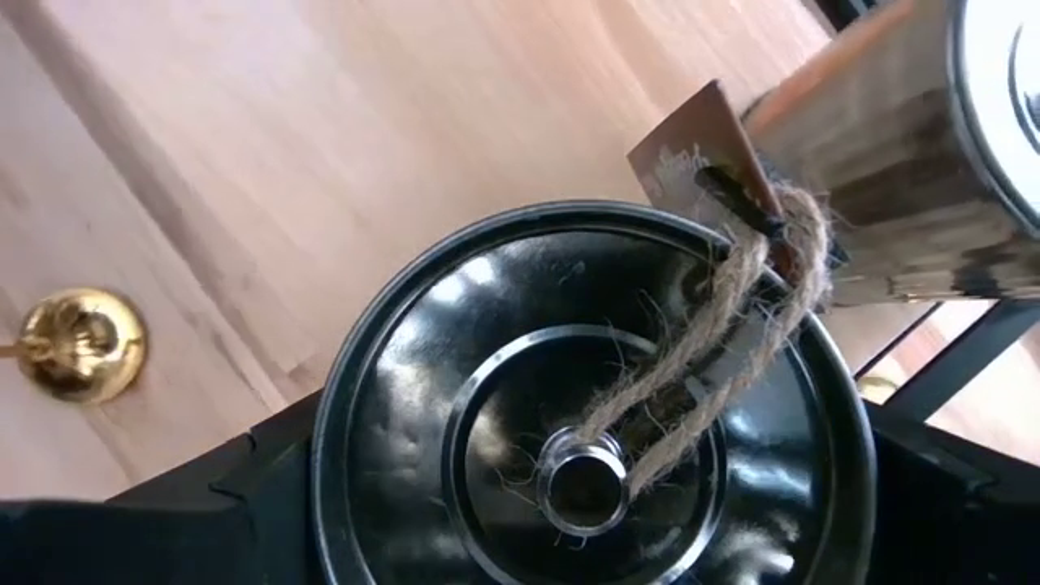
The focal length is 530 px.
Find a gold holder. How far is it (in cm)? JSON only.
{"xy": [77, 350], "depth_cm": 28.6}
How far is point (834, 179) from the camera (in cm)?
11.5
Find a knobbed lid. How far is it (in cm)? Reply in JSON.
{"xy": [995, 72], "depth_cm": 8.3}
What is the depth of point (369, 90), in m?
0.17
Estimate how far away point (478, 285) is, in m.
0.08
